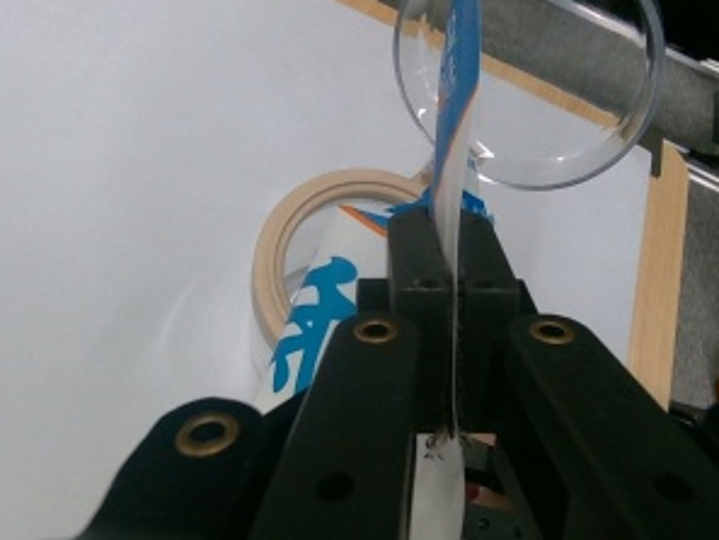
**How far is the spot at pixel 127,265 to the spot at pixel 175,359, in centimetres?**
About 5.2 cm

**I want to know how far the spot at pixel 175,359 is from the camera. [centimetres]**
About 24.5 cm

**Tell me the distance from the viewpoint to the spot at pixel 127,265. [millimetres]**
About 256 mm

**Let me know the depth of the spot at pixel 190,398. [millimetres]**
About 240 mm

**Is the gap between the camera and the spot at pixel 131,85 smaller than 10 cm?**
No

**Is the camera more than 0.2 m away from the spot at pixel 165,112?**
Yes

